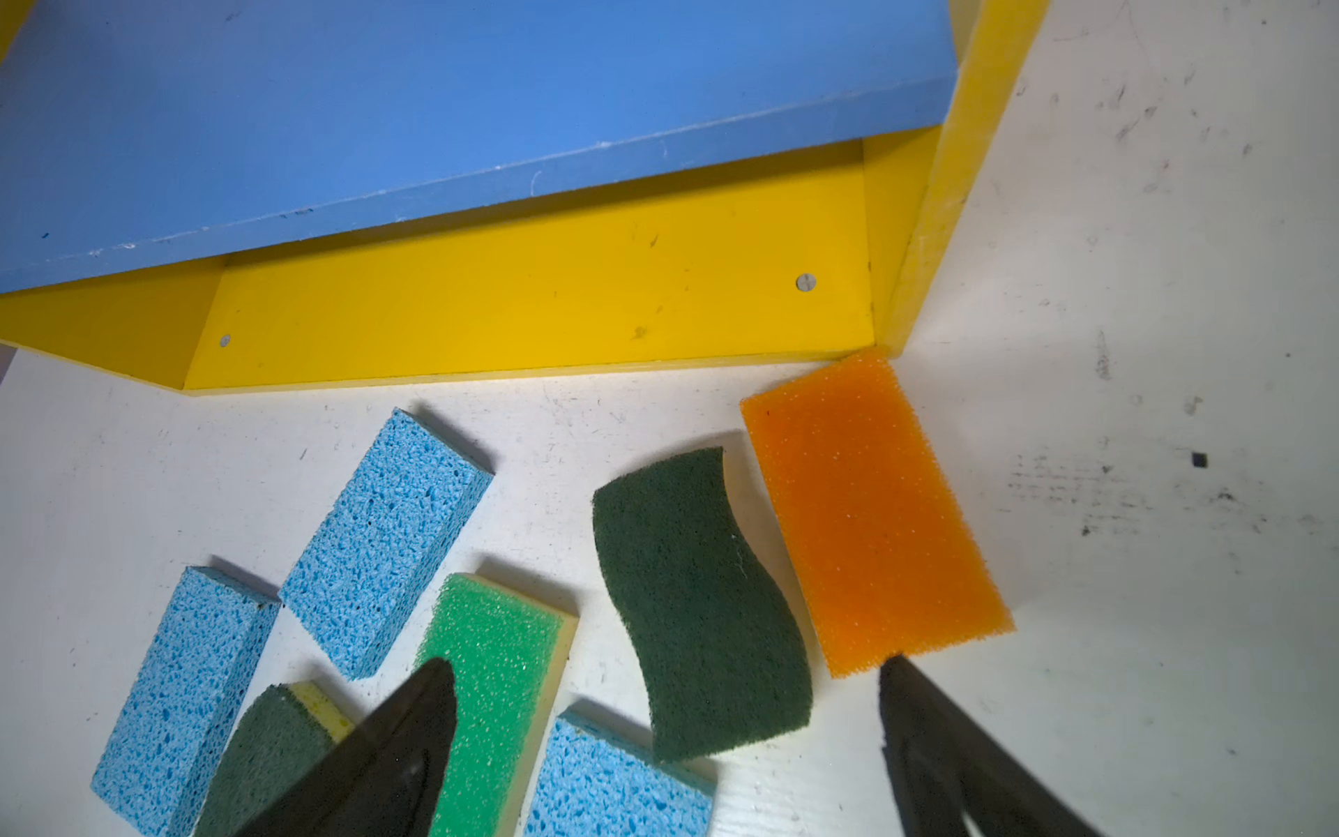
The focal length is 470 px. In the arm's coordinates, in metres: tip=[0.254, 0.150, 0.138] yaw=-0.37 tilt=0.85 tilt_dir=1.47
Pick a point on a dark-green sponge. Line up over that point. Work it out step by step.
Dark-green sponge: pixel (699, 602)
Spot straight below the gripper: (737, 632)
Gap right in the picture ≈ -0.015 m
Gap up in the picture ≈ 0.010 m
Picture right, in the arm's axes = (cos(yaw), sin(yaw)) = (cos(-0.37), sin(-0.37)) = (0.932, -0.362)
Picture up, in the arm's axes = (-sin(yaw), cos(yaw)) = (0.362, 0.932)
Move = gap right × picture right + gap up × picture up = -0.015 × (0.932, -0.362) + 0.010 × (0.362, 0.932) = (-0.010, 0.015) m
Target = tip + move = (0.254, 0.150) + (-0.010, 0.015) = (0.244, 0.165) m
Distance to move = √((-0.010)² + 0.015²) = 0.018 m
Lined up to begin with (within 0.02 m)? 0.018 < 0.02, so yes
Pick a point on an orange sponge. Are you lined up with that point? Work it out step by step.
Orange sponge: pixel (886, 556)
Spot straight below the gripper: (737, 632)
Gap right in the picture ≈ 0.060 m
Gap up in the picture ≈ 0.027 m
Picture right, in the arm's axes = (cos(yaw), sin(yaw)) = (cos(-0.37), sin(-0.37)) = (0.932, -0.362)
Picture up, in the arm's axes = (-sin(yaw), cos(yaw)) = (0.362, 0.932)
Move = gap right × picture right + gap up × picture up = 0.060 × (0.932, -0.362) + 0.027 × (0.362, 0.932) = (0.066, 0.003) m
Target = tip + move = (0.254, 0.150) + (0.066, 0.003) = (0.320, 0.153) m
Distance to move = √(0.066² + 0.003²) = 0.066 m
Lined up (within 0.02 m)? 0.066 ≥ 0.02, so no
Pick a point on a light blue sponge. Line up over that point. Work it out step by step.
Light blue sponge: pixel (383, 538)
Spot straight below the gripper: (737, 632)
Gap right in the picture ≈ -0.197 m
Gap up in the picture ≈ 0.041 m
Picture right, in the arm's axes = (cos(yaw), sin(yaw)) = (cos(-0.37), sin(-0.37)) = (0.932, -0.362)
Picture up, in the arm's axes = (-sin(yaw), cos(yaw)) = (0.362, 0.932)
Move = gap right × picture right + gap up × picture up = -0.197 × (0.932, -0.362) + 0.041 × (0.362, 0.932) = (-0.169, 0.110) m
Target = tip + move = (0.254, 0.150) + (-0.169, 0.110) = (0.085, 0.260) m
Distance to move = √((-0.169)² + 0.110²) = 0.202 m
Lined up to begin with (within 0.02 m)? 0.202 ≥ 0.02, so no
